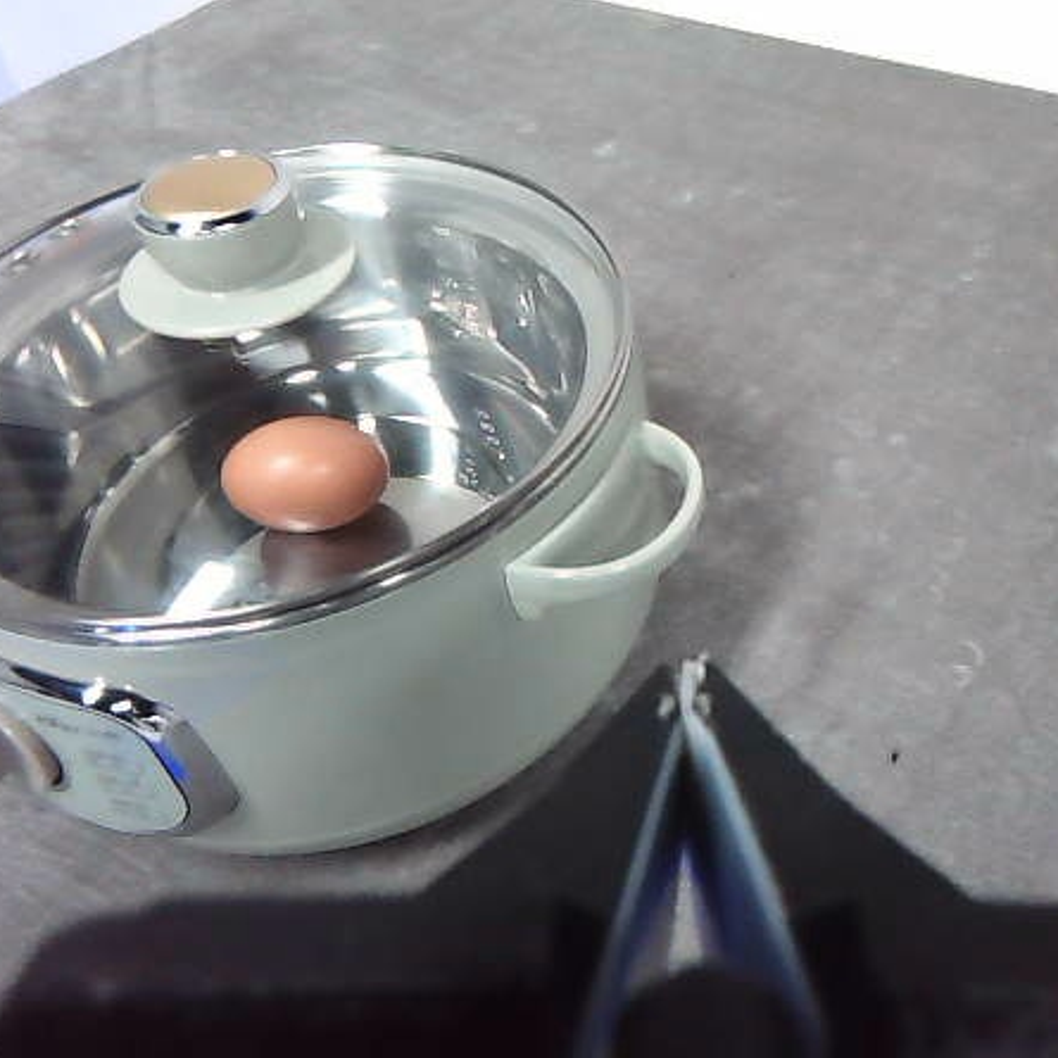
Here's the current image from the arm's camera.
> Is the egg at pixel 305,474 too wide to fit between the fingers when they open to 8 cm?
Options: No | Yes
No
> In camera depth, does carrying the lid to the pot at pixel 184,671 take it farther from the lens or closer to the lens?
Options: farther | closer
closer
> Camera stays still; the egg moves. Right or left to be horizontally centred?
Options: right | left
right
